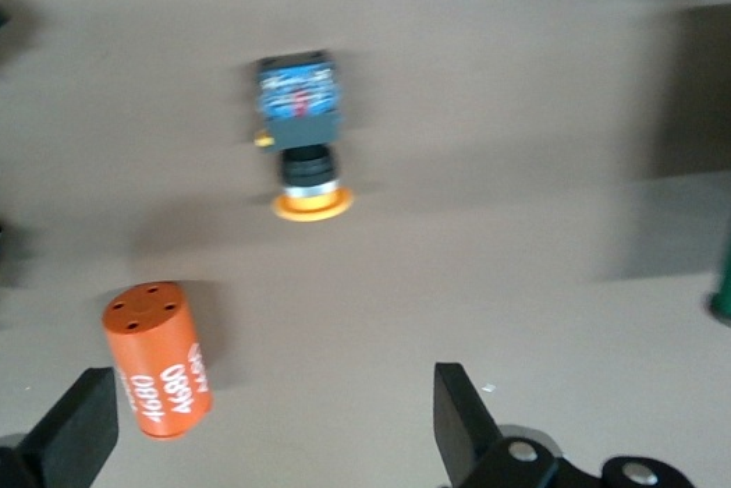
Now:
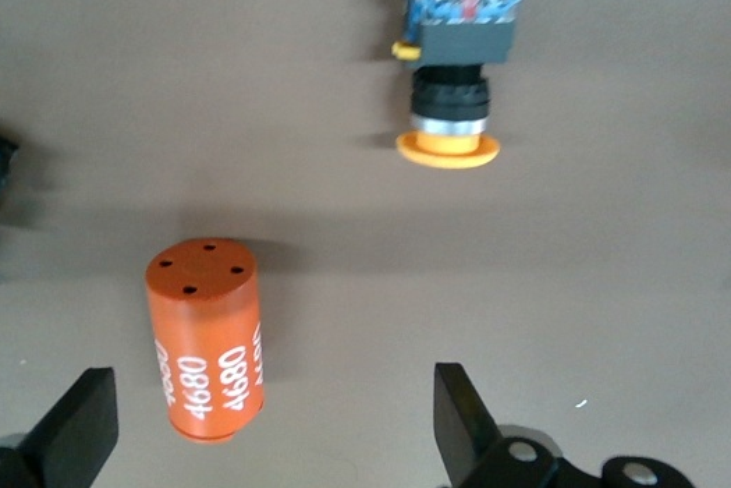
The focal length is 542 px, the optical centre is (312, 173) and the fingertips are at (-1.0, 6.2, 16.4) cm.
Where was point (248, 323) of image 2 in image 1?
[183, 345]
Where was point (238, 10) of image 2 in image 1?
[143, 118]
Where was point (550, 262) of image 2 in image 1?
[431, 276]
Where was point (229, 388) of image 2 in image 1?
[174, 396]
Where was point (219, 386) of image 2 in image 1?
[166, 396]
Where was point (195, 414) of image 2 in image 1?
[152, 418]
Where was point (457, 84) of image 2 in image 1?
[306, 159]
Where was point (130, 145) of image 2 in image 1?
[82, 220]
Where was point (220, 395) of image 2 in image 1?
[168, 402]
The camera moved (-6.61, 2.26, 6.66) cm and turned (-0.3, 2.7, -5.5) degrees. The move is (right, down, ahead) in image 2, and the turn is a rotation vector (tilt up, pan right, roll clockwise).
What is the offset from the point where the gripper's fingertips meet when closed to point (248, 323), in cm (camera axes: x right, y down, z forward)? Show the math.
Same point in image 1: (183, 345)
Lens distortion: small
Without the rotation = (183, 345) rotated by (0.3, -2.7, 5.5) degrees = (140, 330)
Parallax in x = 140 - 248 = -108 px
Pixels from centre = 140 - 312 = -172 px
Depth = (focal length × move right - pixels from centre × move ahead) / parallax = (542 × (-6.61) - (-172) × 6.66) / (-108) = (-3582.62 - (-1145.52)) / (-108) = -2437.1 / (-108) = 22.6 cm
Right of the camera = (x - centre x) × depth / focal length = (248 - 312) × 22.6 / 542 = -2.7 cm
Down from the camera = (y - centre y) × depth / focal length = (323 - 173) × 22.6 / 542 = 6.3 cm
Offset = (right, down, depth) - fingertips = (-2.7, 6.3, 22.6) - (-1.0, 6.2, 16.4) = (-1.7, 0.1, 6.2) cm
Is that point where the fingertips would close? no
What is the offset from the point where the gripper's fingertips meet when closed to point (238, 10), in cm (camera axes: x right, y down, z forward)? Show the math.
Same point in image 1: (143, 118)
Lens distortion: small
Without the rotation = (143, 118) rotated by (0.3, -2.7, 5.5) degrees = (121, 97)
Parallax in x = 121 - 238 = -117 px
Pixels from centre = 121 - 312 = -191 px
Depth = (focal length × move right - pixels from centre × move ahead) / parallax = (542 × (-6.61) - (-191) × 6.66) / (-117) = (-3582.62 - (-1272.06)) / (-117) = -2310.56 / (-117) = 19.7 cm
Right of the camera = (x - centre x) × depth / focal length = (238 - 312) × 19.7 / 542 = -2.7 cm
Down from the camera = (y - centre y) × depth / focal length = (10 - 173) × 19.7 / 542 = -5.9 cm
Offset = (right, down, depth) - fingertips = (-2.7, -5.9, 19.7) - (-1.0, 6.2, 16.4) = (-1.7, -12.1, 3.3) cm
Is that point where the fingertips would close? no
